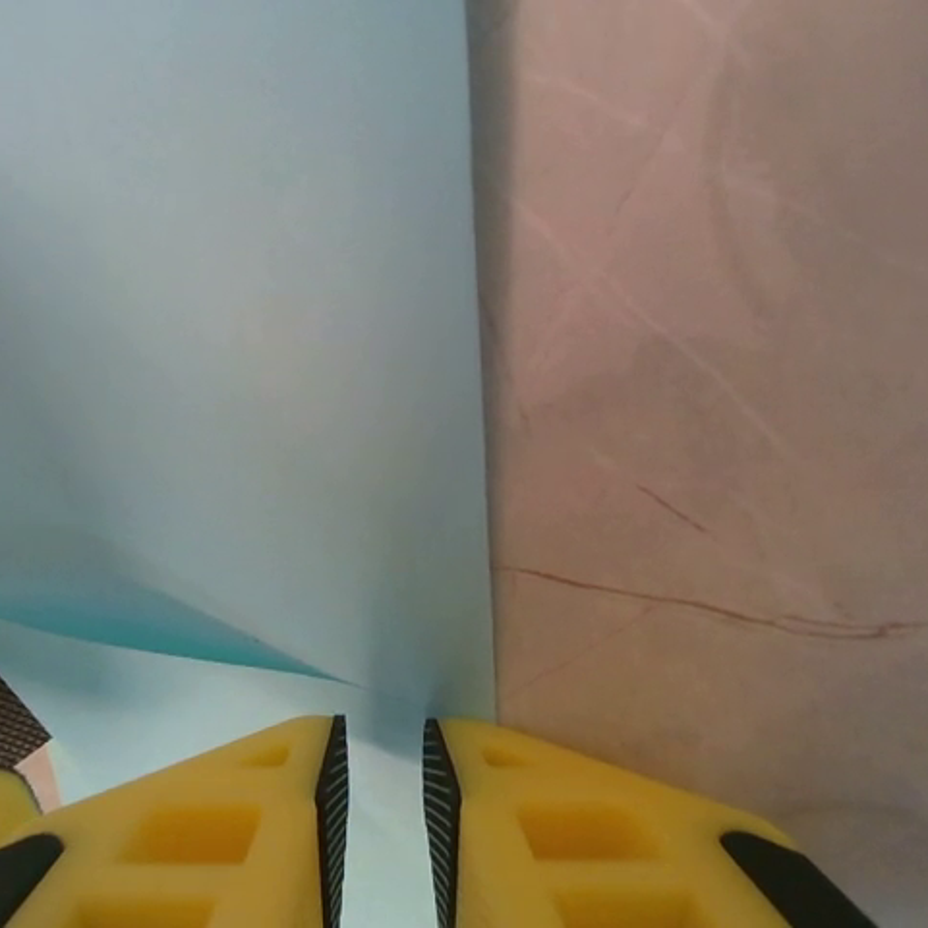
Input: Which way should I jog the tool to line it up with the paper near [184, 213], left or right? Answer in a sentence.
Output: The paper near [184, 213] lies to the gripper's left.
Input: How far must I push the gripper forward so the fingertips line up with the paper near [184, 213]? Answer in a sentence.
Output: Ignoring sideways offset, the paper near [184, 213] is ahead of the fingertips along the approach axis by 1.9 cm.
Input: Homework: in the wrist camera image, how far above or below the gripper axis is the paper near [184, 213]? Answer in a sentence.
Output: To line the gripper up with the paper near [184, 213] in its own frame, it must move 6.1 cm up.
